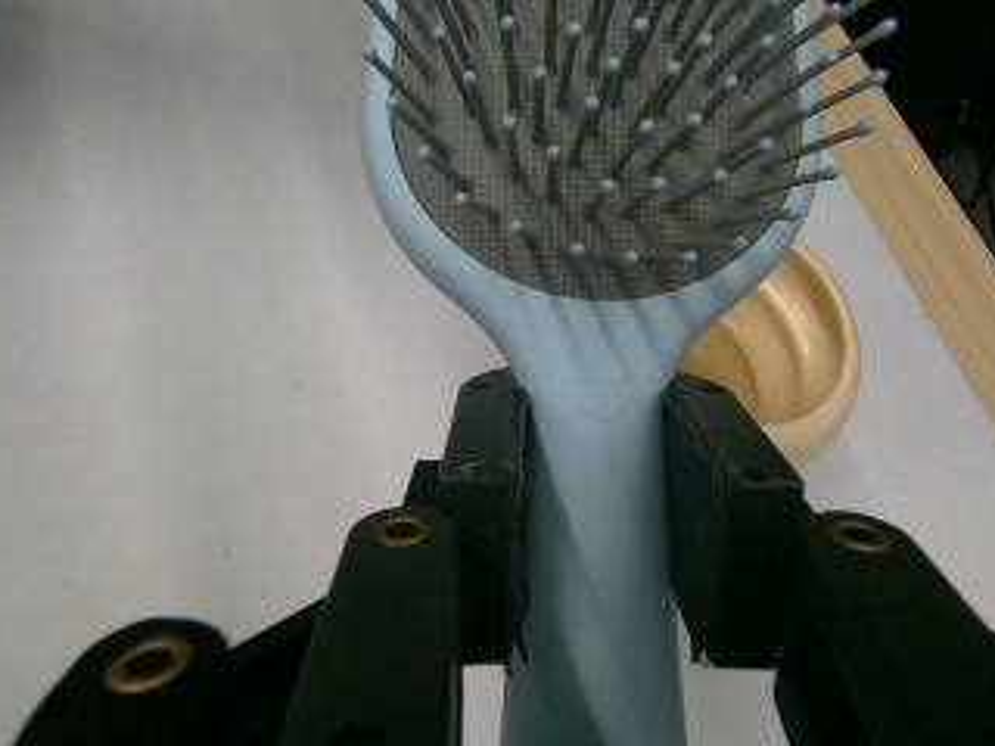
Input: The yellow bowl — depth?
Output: ~25.7 cm
